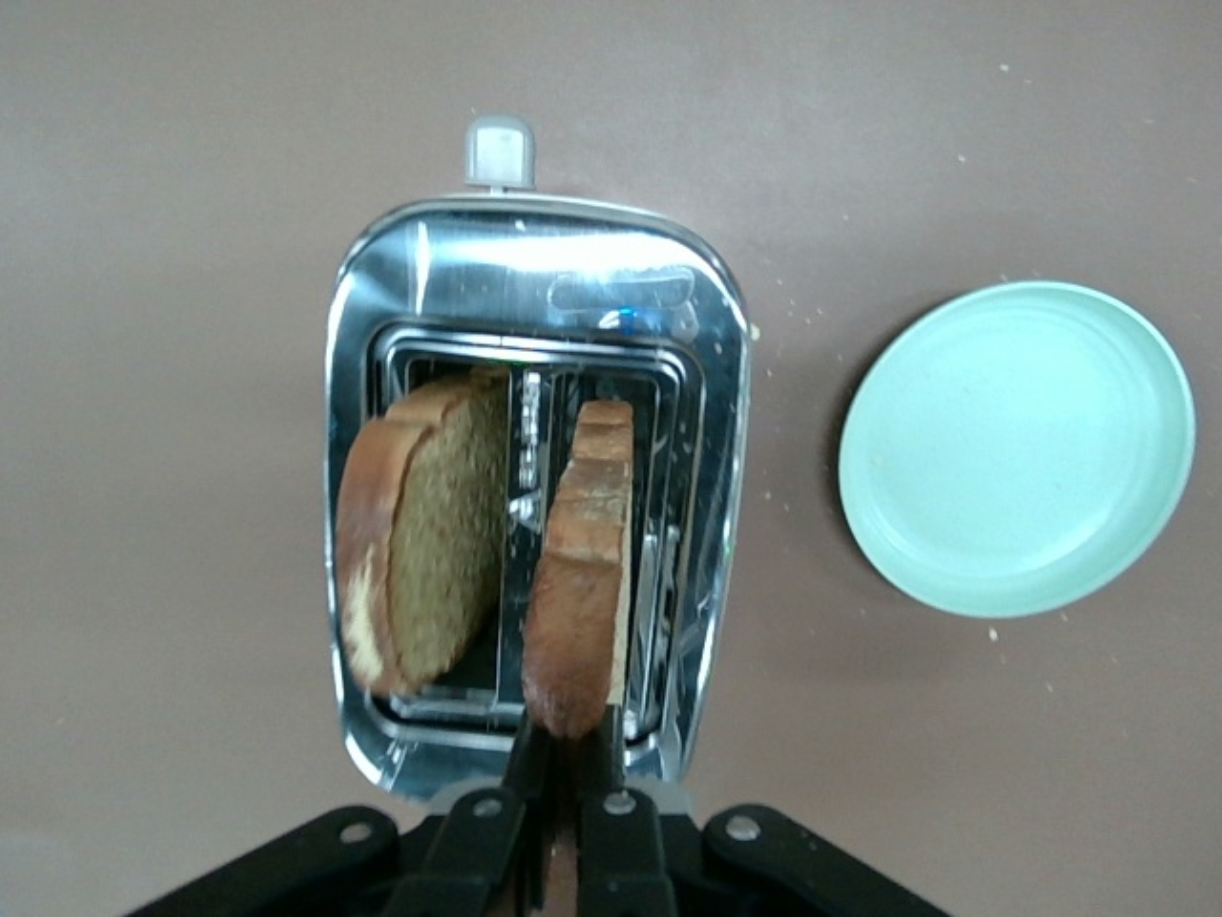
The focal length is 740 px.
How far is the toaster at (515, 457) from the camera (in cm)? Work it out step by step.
Actual size ≈ 15.2 cm
Edge pixels: (325, 457), (743, 457)
Apparent size = 743 - 325 = 418 px
Depth = focal length * actual size / apparent size = 740 * 15.2 / 418 = 26.9 cm
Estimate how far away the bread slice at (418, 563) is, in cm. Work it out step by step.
Actual size ≈ 10.7 cm
Edge pixels: (416, 691), (423, 386)
Apparent size = sqrt((423 - 416)^2 + (691 - 386)^2) = 305 px
Depth = focal length * actual size / apparent size = 740 * 10.7 / 305 = 26.0 cm
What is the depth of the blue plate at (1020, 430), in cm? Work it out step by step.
Actual size ≈ 19.9 cm
Edge pixels: (1017, 283), (1017, 616)
Apparent size = 616 - 283 = 333 px
Depth = focal length * actual size / apparent size = 740 * 19.9 / 333 = 44.2 cm
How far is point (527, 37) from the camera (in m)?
0.393
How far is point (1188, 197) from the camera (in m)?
0.404
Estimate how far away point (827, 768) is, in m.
0.511
